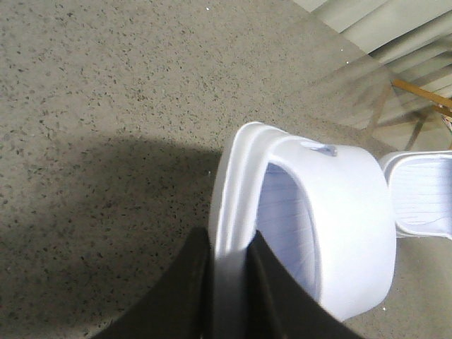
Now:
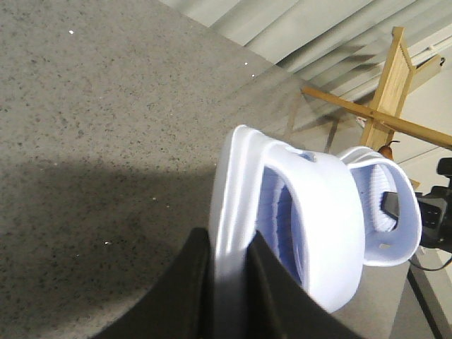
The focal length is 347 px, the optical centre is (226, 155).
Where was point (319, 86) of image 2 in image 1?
[408, 81]
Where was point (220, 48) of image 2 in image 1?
[319, 33]
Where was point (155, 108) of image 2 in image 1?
[267, 82]
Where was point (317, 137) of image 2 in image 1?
[401, 134]
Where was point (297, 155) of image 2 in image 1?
moved
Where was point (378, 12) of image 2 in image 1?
out of view
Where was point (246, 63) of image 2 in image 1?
[341, 50]
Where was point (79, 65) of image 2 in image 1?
[213, 38]
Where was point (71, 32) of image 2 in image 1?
[208, 8]
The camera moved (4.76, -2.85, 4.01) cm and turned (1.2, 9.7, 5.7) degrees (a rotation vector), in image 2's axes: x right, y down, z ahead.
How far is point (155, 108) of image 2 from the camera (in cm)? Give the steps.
Match in image 1: (267, 82)
Lens distortion: small
Without the rotation = (267, 82) rotated by (-1.2, -9.7, -5.7) degrees = (201, 89)
Disparity in x = 201 - 155 = 46 px
Pixels from centre = 201 - 226 = -25 px
Depth = (focal length * move right - pixels from centre * move ahead) / disparity = (347 * 4.76 - (-25) * 4.01) / 46 = (1651.72 - (-100.25)) / 46 = 1751.97 / 46 = 38.1 cm
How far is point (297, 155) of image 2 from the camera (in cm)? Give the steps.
Match in image 1: it moved, so can't triangulate
Depth ≈ 14.5 cm
